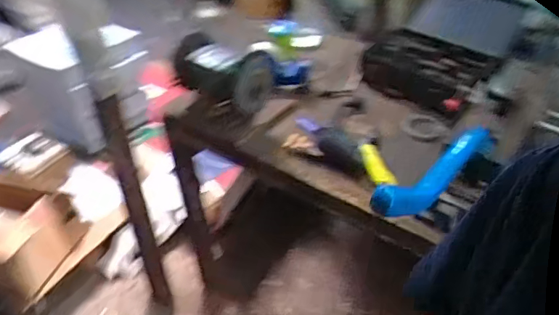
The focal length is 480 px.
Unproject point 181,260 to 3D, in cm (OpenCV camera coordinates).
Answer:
(-36.6, 38.2, 177.4)

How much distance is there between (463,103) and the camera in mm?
1021

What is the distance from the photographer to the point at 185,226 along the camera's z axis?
5.982 feet

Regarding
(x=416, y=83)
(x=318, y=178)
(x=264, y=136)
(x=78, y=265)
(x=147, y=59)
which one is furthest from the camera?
(x=147, y=59)

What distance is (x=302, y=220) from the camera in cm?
191.9

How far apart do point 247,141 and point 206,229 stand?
0.795 metres

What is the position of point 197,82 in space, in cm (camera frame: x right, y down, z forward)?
(-19.7, -18.2, 115.3)

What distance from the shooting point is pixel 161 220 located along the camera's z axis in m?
1.788

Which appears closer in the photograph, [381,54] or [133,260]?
[381,54]

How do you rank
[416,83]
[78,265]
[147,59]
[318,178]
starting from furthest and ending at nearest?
1. [147,59]
2. [78,265]
3. [416,83]
4. [318,178]

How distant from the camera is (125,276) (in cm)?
180.9

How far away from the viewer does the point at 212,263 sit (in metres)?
1.807

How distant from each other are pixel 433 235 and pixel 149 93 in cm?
204.9

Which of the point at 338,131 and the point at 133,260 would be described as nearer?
the point at 338,131

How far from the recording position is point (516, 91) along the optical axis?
950mm

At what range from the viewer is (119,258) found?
1.786 meters

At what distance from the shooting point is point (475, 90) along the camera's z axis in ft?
3.347

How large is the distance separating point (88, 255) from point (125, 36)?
3.263ft

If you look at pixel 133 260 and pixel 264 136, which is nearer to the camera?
pixel 264 136

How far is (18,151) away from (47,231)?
0.560 metres

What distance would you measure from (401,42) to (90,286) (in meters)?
1.366

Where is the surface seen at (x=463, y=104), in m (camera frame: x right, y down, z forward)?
(0.395, -0.113, 1.024)

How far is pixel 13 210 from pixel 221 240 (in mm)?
735
